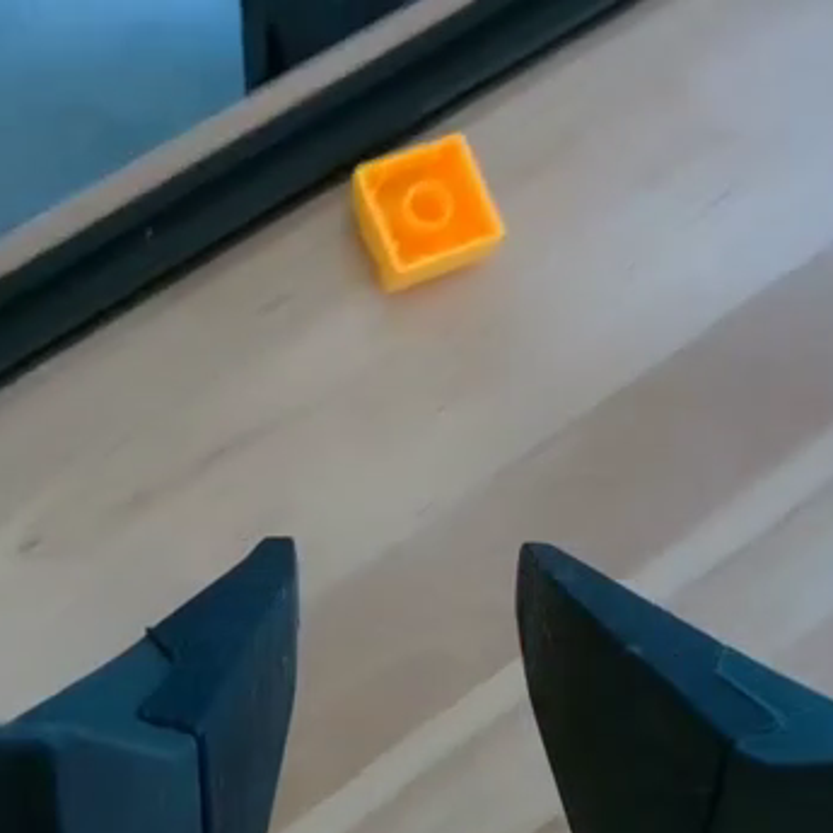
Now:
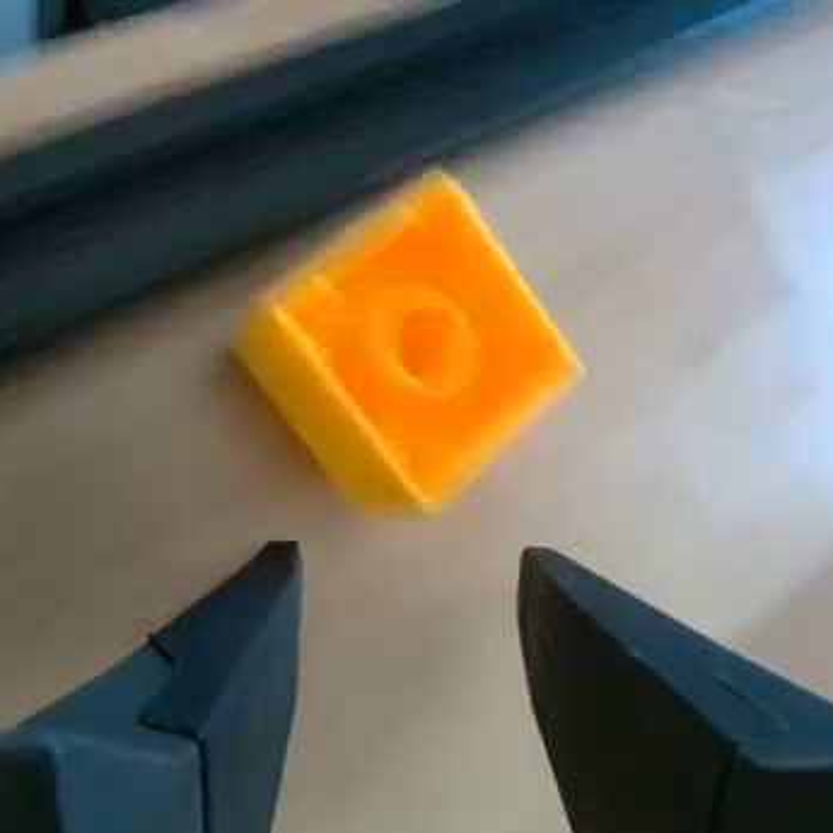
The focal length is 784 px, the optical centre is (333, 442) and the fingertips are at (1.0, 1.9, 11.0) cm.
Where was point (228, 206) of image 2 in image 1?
[333, 154]
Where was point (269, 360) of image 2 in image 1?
[358, 216]
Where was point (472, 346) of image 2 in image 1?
[450, 205]
